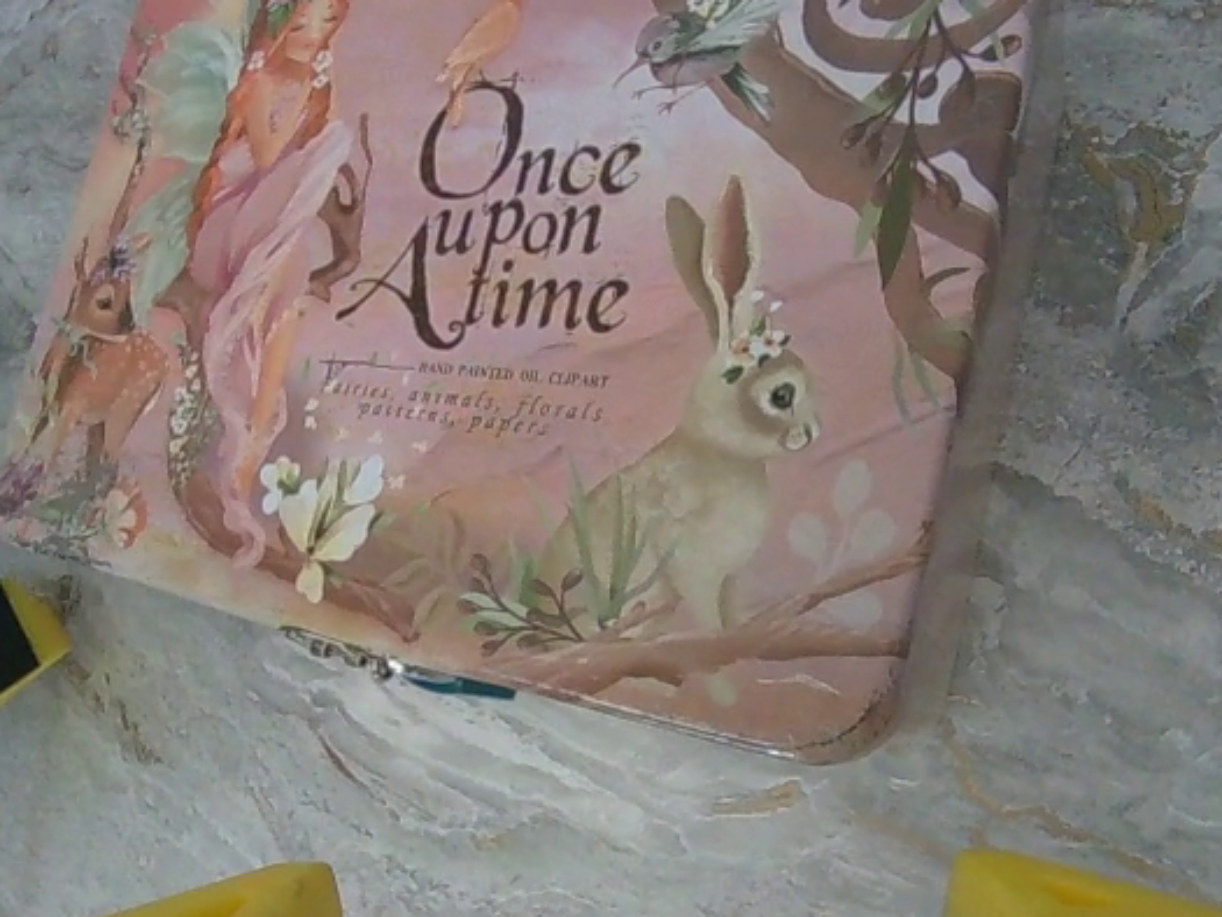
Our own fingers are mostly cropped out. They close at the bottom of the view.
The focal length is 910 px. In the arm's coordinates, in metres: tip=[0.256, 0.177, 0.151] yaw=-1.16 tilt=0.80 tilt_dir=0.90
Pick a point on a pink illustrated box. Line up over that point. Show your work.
Pink illustrated box: at (587, 347)
Going straight down, the gripper lands at: (899, 833)
Error right in the image ~ -0.033 m
Error up in the image ~ 0.092 m
Image right, in the arm's axes = (cos(yaw), sin(yaw)) = (cos(-1.16), sin(-1.16)) = (0.399, -0.917)
Image up, in the arm's axes = (-sin(yaw), cos(yaw)) = (0.917, 0.399)
Move = error right * image right + error up * image up = -0.033 * (0.399, -0.917) + 0.092 * (0.917, 0.399) = (0.071, 0.067) m
New position = tip + move = (0.256, 0.177) + (0.071, 0.067) = (0.327, 0.244) m
Length of the move = sqrt(0.071**2 + 0.067**2) = 0.098 m
Lined up before the move (within 0.02 m)? 0.098 >= 0.02, so no
